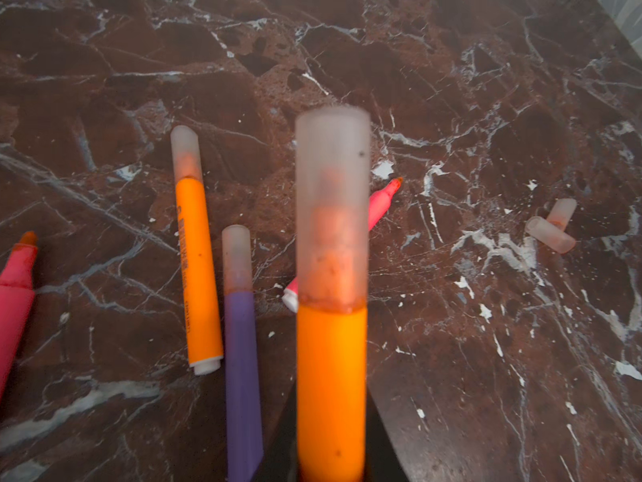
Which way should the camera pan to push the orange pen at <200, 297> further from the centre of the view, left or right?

right

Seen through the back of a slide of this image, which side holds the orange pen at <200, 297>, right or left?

right

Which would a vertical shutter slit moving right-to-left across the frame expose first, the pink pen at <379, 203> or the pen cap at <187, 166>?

the pink pen

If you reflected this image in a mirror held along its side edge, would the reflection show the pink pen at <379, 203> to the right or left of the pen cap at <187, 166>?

left

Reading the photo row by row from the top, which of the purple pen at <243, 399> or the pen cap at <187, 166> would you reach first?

the pen cap

